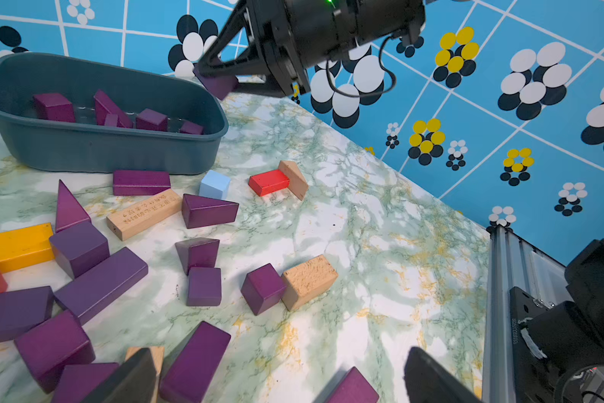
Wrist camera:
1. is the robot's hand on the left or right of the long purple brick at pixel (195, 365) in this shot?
right
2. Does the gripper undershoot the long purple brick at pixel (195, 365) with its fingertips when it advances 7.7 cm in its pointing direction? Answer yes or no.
no
